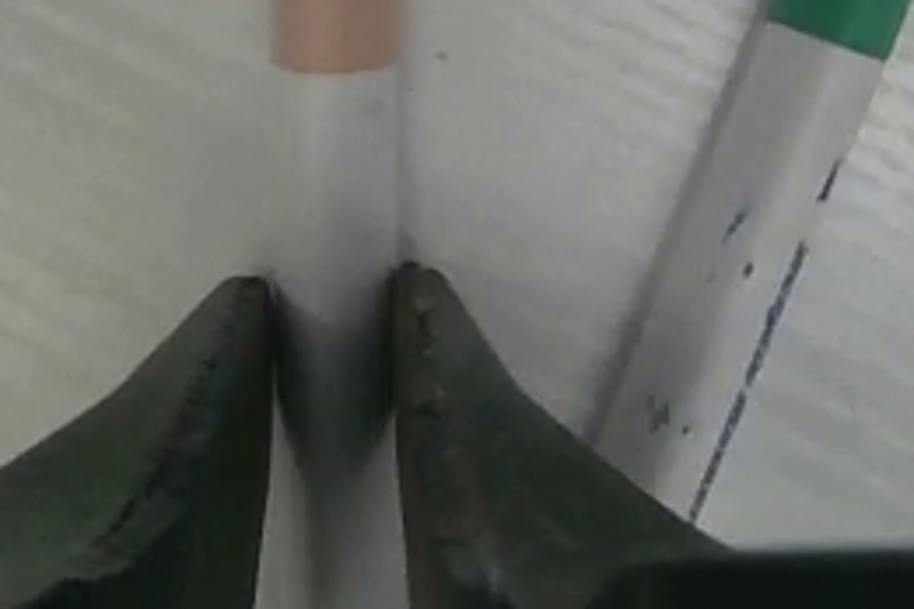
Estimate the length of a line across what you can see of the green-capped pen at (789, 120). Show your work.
Real span ~ 1.3 cm
Edges: (723, 94), (850, 144)
Span in pixels = sqrt((850 - 723)**2 + (144 - 94)**2) = 136 px
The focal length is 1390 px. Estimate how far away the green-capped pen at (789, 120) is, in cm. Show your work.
Distance = focal length * real span / span in pixels = 1390 * 1.3 / 136 = 13.3 cm
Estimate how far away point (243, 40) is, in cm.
14.5
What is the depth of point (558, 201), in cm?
14.6
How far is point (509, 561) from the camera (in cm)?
7.3
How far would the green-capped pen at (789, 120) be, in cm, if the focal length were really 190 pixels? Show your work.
Distance = focal length * real span / span in pixels = 190 * 1.3 / 136 = 1.8 cm
